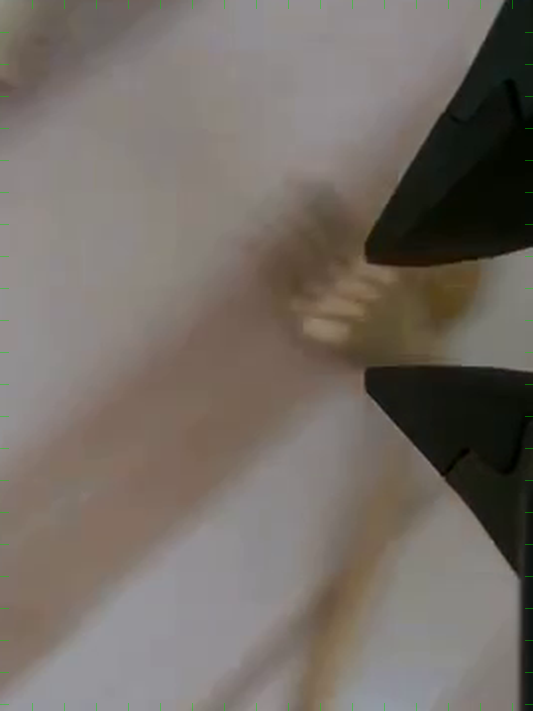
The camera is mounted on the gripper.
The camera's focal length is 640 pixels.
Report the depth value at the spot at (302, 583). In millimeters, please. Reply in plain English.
The camera is 154 mm from the spot at (302, 583).
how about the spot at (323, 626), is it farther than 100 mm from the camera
yes
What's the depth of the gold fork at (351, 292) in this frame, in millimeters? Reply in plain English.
About 157 mm from the camera.
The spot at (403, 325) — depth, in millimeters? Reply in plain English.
The camera is 162 mm from the spot at (403, 325).
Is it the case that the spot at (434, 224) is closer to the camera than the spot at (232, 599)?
yes
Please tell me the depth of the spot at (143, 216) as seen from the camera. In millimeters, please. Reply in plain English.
Roughly 141 mm from the viewpoint.
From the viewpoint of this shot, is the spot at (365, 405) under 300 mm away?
yes
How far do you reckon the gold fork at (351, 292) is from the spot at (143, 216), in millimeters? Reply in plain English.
Just about 52 mm.
